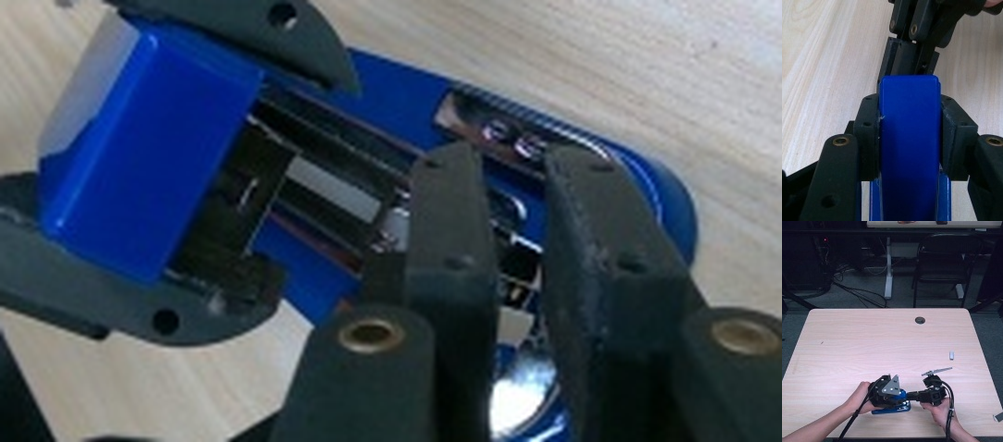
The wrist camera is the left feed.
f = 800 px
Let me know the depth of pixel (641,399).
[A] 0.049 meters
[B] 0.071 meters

B

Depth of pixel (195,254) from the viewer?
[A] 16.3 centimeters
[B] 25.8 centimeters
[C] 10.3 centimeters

C

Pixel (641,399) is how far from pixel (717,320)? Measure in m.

0.011 meters.

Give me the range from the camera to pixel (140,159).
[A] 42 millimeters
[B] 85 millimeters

B

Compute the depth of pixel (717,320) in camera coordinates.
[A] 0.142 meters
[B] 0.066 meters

B

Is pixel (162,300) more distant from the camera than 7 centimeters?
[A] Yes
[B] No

A

